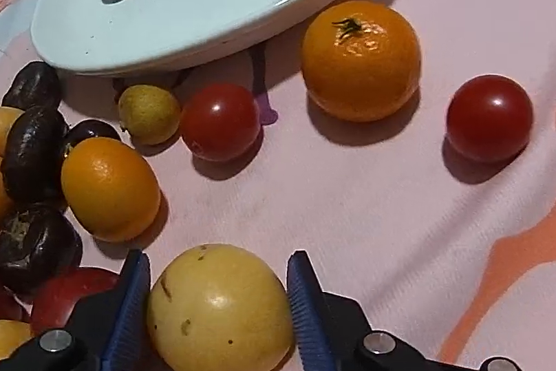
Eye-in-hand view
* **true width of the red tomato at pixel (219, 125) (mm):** 30
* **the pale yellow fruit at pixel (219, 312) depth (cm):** 10.4
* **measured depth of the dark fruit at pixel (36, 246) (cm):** 15.7
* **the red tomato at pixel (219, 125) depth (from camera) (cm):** 15.2
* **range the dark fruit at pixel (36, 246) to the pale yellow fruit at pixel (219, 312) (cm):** 9.1
